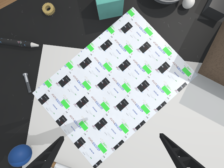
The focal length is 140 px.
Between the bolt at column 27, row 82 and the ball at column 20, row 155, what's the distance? 14.4 cm
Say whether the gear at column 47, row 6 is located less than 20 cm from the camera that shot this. No
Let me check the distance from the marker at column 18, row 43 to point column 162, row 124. 35.5 cm
